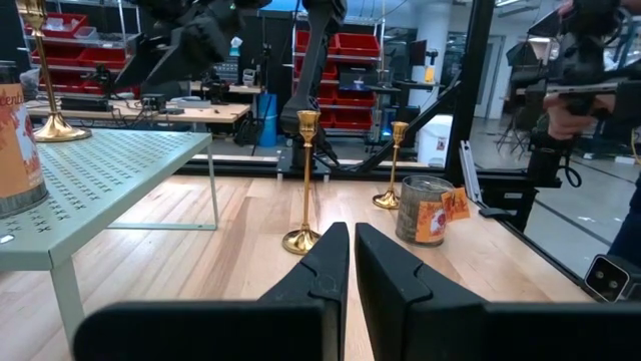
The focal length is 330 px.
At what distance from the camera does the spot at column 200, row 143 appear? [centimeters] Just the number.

41

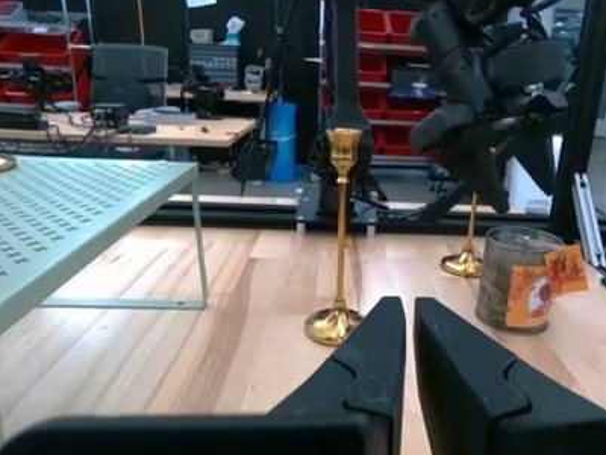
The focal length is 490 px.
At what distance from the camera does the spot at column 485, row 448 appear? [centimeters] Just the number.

6

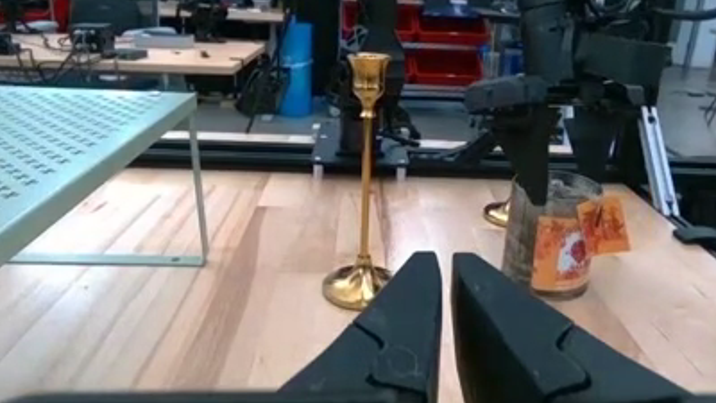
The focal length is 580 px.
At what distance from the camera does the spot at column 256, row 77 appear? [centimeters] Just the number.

293

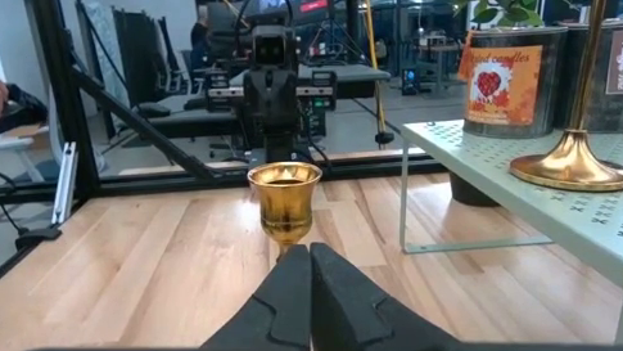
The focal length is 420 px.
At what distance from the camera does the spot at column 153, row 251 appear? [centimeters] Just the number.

53

